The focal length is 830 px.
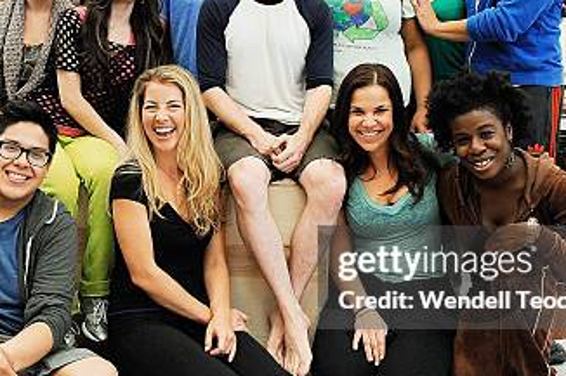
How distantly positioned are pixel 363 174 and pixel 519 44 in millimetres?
768

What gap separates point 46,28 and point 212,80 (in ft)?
2.26

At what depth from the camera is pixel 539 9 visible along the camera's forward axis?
9.45 ft

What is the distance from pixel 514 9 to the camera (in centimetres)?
285

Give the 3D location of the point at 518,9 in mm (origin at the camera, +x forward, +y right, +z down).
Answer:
(2850, 794, -607)

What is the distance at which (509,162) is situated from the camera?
253cm

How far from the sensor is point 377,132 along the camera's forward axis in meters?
2.61

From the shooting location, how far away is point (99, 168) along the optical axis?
8.68 feet

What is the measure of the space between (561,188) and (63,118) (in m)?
1.63

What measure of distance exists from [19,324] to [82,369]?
0.76 feet

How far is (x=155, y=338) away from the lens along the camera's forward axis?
2351 mm

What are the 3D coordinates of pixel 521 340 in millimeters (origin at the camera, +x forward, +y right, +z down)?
(2494, 695, 445)

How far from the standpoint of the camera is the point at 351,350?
8.44ft

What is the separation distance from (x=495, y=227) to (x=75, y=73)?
1465 millimetres

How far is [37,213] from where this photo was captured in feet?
7.26

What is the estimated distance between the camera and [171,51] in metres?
3.01

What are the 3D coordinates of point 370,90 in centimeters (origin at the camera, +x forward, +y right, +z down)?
(260, 27, -30)

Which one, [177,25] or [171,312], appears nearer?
[171,312]

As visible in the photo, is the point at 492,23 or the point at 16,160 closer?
the point at 16,160

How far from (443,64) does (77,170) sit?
148 cm
